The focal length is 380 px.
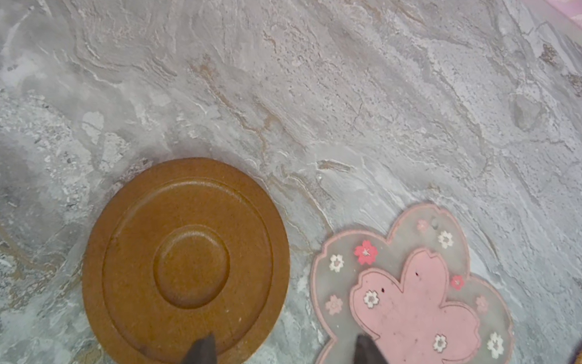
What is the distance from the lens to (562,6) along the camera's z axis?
36.3 cm

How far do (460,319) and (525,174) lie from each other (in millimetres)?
122

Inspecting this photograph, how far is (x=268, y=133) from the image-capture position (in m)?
0.245

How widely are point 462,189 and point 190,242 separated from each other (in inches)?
7.75

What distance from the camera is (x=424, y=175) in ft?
0.916

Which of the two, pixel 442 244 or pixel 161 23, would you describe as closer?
pixel 161 23

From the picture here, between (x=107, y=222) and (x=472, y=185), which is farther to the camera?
(x=472, y=185)

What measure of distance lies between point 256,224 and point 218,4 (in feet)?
0.443

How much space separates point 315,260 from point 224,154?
0.083 metres

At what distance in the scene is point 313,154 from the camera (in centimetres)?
25.3

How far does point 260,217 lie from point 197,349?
13.8 cm

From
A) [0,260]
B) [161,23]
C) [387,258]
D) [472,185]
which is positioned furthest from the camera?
[472,185]

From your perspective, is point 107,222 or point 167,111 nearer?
point 107,222

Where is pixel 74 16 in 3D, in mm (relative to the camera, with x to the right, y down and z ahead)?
(-126, -90, 213)

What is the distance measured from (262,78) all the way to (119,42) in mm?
88

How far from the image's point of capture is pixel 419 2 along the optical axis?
11.58 inches

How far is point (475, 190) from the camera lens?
292mm

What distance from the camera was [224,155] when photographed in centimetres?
23.5

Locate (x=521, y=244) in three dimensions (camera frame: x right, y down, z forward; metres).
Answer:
(0.174, 0.042, 0.301)

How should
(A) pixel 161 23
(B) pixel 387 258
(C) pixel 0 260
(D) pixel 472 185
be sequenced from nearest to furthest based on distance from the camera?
(C) pixel 0 260 → (A) pixel 161 23 → (B) pixel 387 258 → (D) pixel 472 185

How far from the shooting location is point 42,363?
0.197 meters

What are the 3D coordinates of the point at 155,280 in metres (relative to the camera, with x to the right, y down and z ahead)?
(-0.072, 0.047, 0.209)

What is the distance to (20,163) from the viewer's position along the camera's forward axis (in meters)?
0.200
